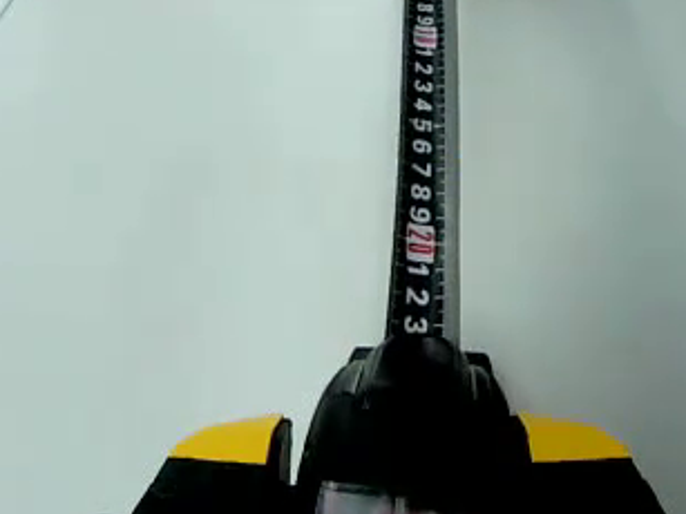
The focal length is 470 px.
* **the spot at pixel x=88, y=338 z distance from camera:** 19.7 centimeters
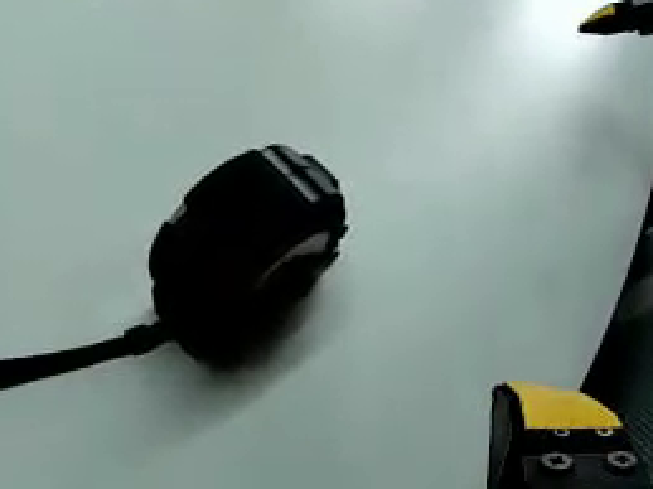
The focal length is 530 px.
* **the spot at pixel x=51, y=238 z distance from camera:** 25.2 centimeters
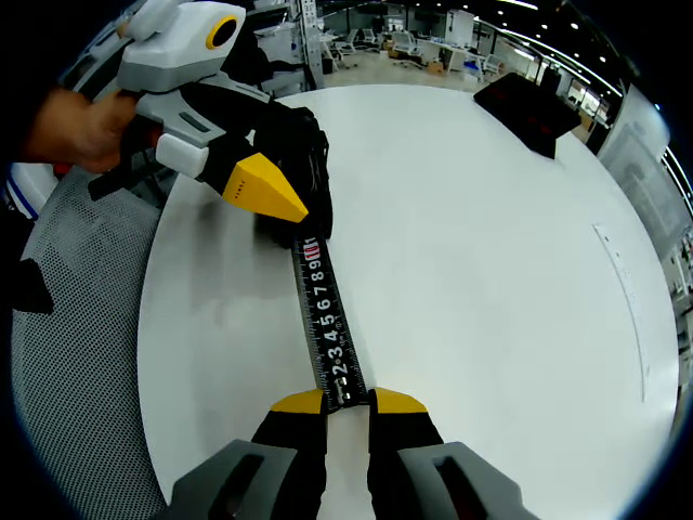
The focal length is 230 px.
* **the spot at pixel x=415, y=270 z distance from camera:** 16.0 centimeters
